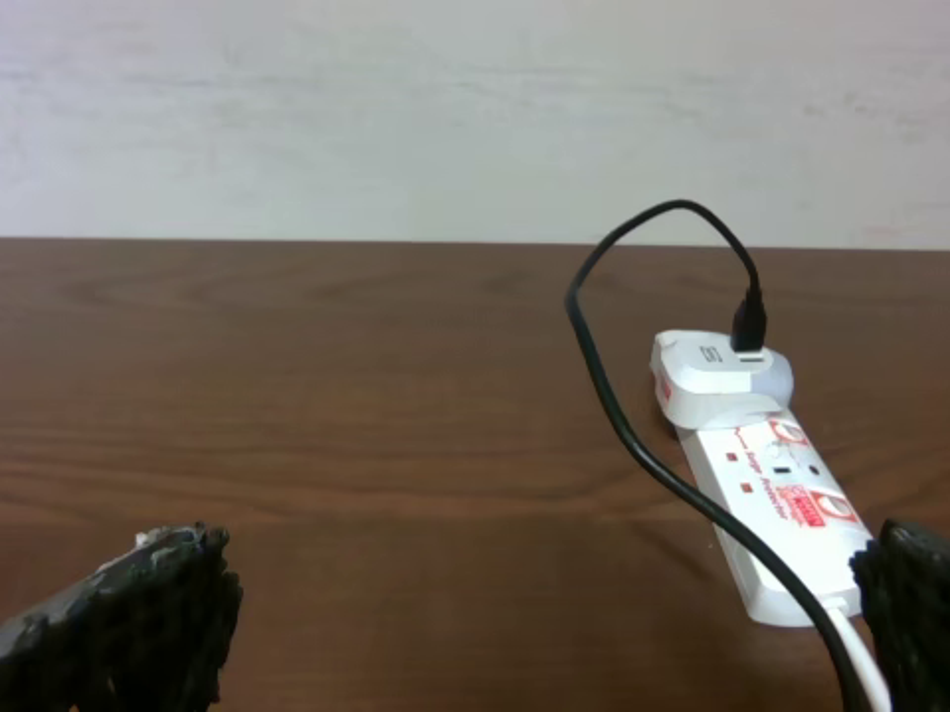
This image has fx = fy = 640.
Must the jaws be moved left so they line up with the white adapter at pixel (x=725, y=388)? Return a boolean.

false

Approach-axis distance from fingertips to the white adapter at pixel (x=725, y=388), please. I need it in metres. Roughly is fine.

About 0.22 m, forward only.

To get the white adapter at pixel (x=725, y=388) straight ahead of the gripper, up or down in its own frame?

The gripper should go down.

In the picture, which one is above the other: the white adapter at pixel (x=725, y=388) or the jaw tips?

The white adapter at pixel (x=725, y=388) appears above the jaw tips in the picture.

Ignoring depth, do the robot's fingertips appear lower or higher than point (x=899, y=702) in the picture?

In the picture, the robot's fingertips appear higher than point (x=899, y=702).

